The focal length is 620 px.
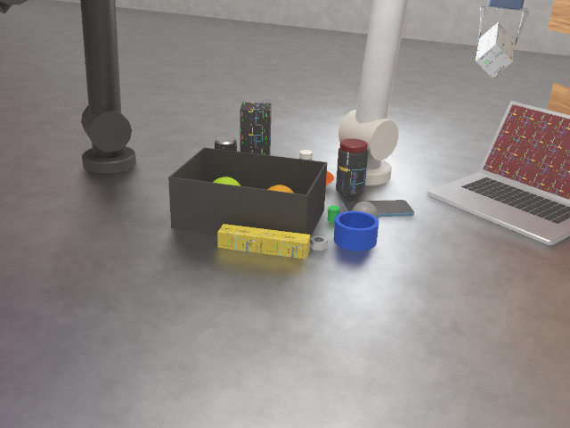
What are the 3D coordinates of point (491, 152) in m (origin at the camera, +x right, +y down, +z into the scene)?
(0.557, -0.165, 1.663)

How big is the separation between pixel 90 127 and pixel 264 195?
22.46 inches

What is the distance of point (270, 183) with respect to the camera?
145.6cm

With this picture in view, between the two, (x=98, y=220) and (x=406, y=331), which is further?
(x=98, y=220)

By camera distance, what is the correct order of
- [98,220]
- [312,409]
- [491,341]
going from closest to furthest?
[312,409] → [491,341] → [98,220]

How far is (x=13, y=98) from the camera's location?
2.243m

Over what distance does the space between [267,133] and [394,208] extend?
351mm

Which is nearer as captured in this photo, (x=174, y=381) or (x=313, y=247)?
(x=174, y=381)

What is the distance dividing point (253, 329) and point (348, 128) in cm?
72.9

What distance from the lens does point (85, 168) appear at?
5.335ft

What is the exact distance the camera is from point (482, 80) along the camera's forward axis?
8.960 ft

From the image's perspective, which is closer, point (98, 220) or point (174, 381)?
point (174, 381)

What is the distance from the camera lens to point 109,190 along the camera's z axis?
1.519 metres

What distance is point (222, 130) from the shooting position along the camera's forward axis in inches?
77.75

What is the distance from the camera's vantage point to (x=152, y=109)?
7.124 ft

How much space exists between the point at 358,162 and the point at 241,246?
0.401 metres

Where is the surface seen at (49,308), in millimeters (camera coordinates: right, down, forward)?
(-404, 163, 1056)

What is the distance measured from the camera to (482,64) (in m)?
1.773

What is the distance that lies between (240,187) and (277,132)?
29.55 inches

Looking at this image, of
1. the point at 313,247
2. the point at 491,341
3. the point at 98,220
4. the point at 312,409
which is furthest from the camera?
the point at 98,220

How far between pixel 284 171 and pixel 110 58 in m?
0.524

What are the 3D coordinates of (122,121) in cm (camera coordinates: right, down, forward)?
(-41.7, -23.7, 158.0)

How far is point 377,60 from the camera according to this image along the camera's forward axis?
1.495 m
